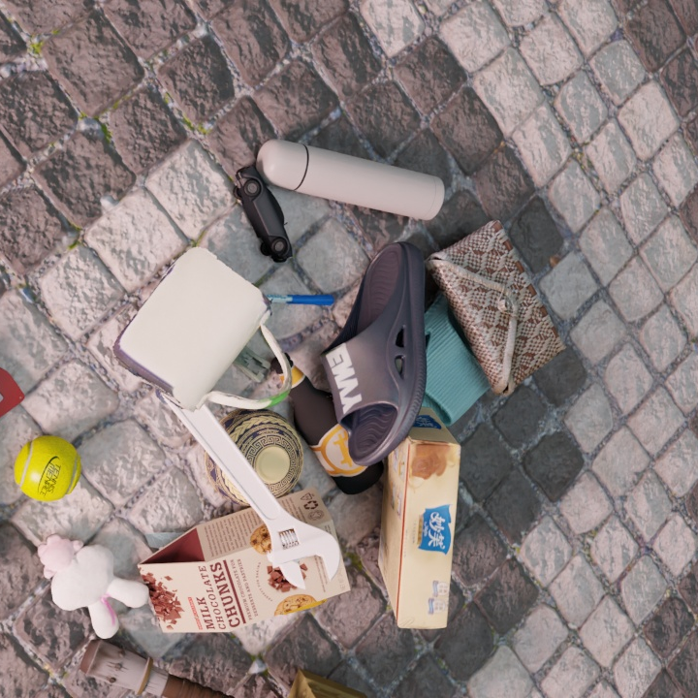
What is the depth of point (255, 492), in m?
0.915
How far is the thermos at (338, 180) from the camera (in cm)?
101.3
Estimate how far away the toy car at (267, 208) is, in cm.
97.9
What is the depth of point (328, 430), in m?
0.981
